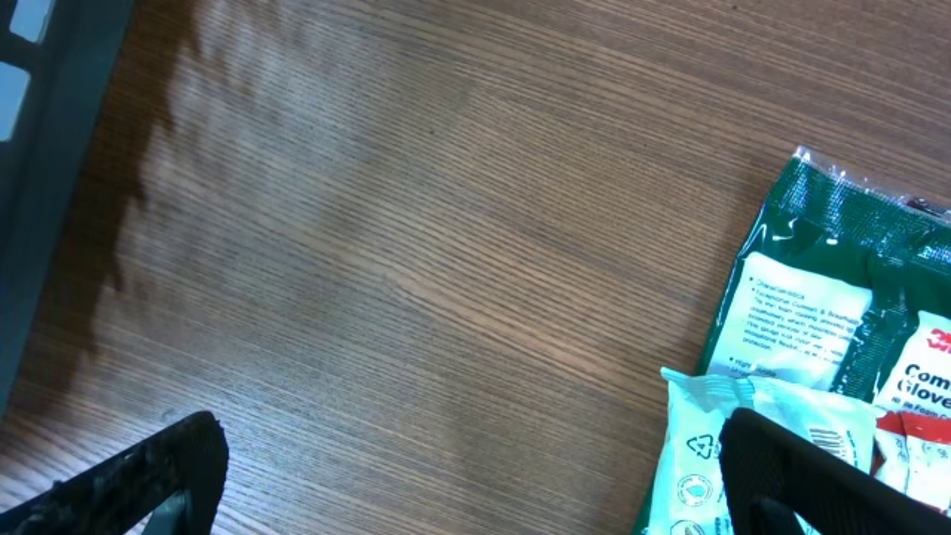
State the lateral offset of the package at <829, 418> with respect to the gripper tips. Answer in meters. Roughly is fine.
Right by 0.14 meters
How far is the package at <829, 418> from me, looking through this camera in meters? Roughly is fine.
0.18 meters
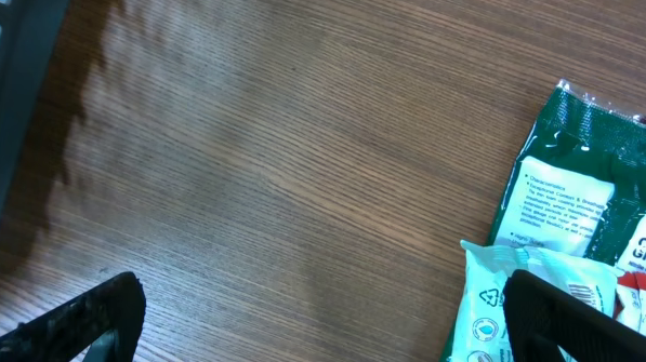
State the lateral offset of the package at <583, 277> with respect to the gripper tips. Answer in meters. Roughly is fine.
Right by 0.14 meters
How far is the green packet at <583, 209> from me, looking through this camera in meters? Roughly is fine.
0.20 meters
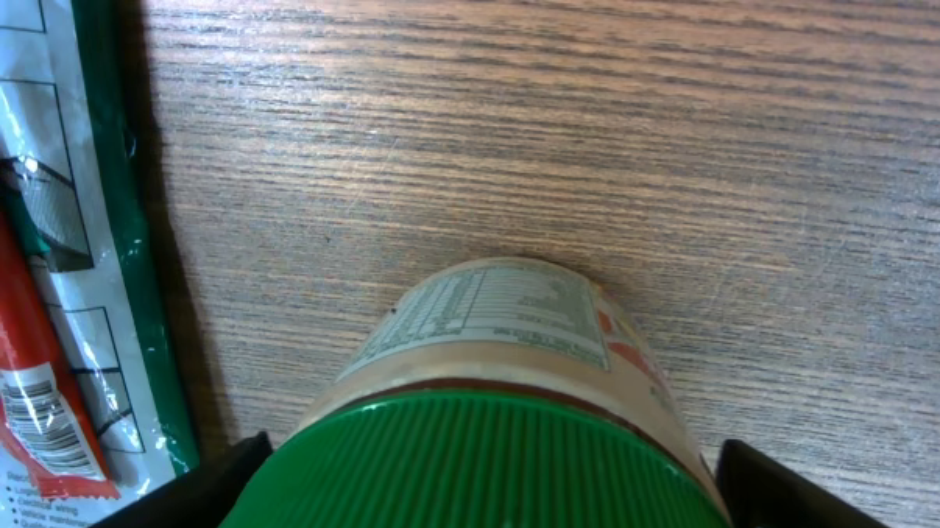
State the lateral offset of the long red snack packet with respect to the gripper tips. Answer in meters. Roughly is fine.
Left by 0.10 meters
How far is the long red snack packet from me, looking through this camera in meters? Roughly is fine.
0.12 meters
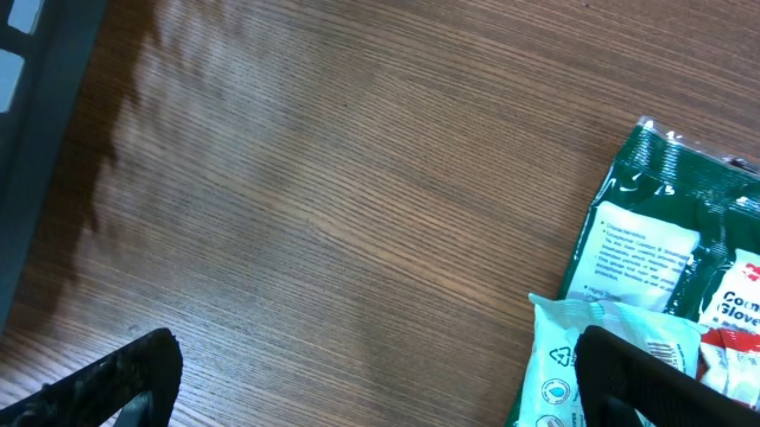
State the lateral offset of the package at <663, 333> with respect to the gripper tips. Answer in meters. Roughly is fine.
Right by 0.14 meters
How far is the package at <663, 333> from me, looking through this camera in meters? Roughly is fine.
0.18 meters
